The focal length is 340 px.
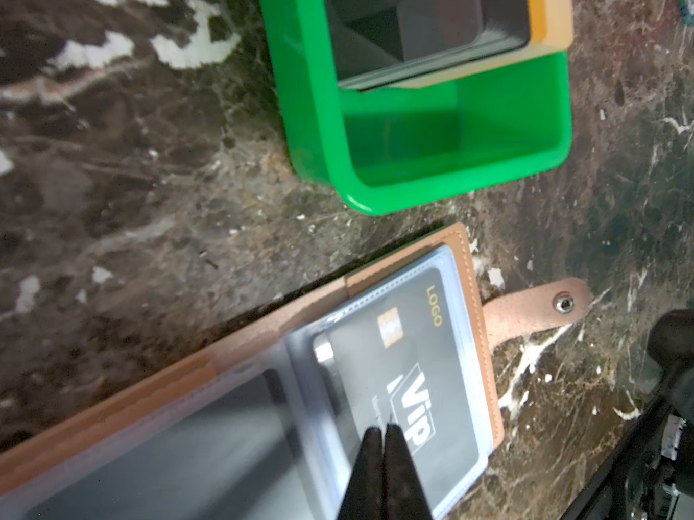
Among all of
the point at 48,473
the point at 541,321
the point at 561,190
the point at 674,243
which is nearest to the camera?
the point at 48,473

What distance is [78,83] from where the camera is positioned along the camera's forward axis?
8.0 centimetres

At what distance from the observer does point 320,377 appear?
105 millimetres

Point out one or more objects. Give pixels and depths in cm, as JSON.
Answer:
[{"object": "green tray", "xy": [430, 186], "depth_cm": 7.9}, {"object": "black VIP credit card", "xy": [409, 376], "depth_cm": 12.3}]

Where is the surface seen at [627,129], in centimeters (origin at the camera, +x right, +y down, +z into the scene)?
(20.0, -8.7, 22.2)

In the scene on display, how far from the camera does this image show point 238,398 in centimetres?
9.4

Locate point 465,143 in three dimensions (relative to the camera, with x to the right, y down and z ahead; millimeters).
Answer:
(49, -45, 137)

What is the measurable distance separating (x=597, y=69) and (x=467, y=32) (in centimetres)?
18.2

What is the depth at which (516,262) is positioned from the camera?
0.166m

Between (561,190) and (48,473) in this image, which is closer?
(48,473)

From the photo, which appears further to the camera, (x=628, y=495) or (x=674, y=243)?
(x=674, y=243)

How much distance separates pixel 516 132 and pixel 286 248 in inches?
3.57

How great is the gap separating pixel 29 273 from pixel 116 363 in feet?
0.083

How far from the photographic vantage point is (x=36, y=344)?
0.266ft

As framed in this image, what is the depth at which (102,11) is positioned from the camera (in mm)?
81

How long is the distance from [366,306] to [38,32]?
0.098 m

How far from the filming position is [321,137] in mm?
65

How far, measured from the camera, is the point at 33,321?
0.081m
